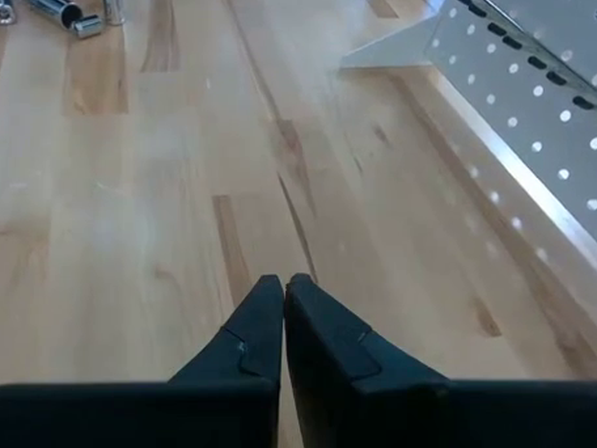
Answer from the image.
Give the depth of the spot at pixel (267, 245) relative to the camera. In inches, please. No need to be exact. 9 in
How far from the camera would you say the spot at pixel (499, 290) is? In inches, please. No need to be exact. 10 in
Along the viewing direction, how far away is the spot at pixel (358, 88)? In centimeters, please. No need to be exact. 34 cm
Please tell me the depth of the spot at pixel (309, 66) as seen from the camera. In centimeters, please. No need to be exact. 35 cm
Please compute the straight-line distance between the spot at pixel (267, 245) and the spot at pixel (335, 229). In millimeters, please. 42 mm
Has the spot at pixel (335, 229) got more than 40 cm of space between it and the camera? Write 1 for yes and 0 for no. 0
